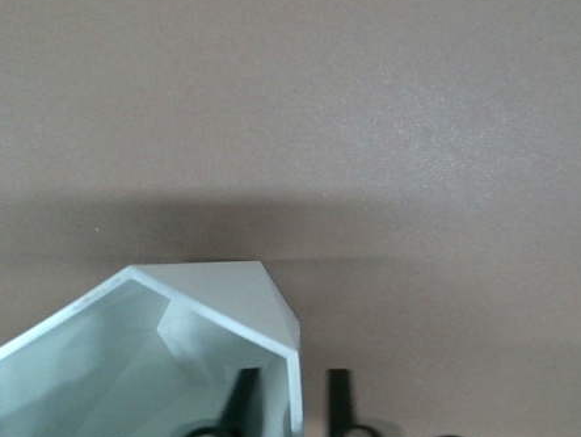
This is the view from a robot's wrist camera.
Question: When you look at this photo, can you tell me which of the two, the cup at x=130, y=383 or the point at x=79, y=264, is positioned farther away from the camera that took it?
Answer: point at x=79, y=264

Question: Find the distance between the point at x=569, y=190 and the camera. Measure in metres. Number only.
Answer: 0.205

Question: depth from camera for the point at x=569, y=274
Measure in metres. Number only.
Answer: 0.208

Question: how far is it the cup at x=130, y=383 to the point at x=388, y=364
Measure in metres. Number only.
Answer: 0.104

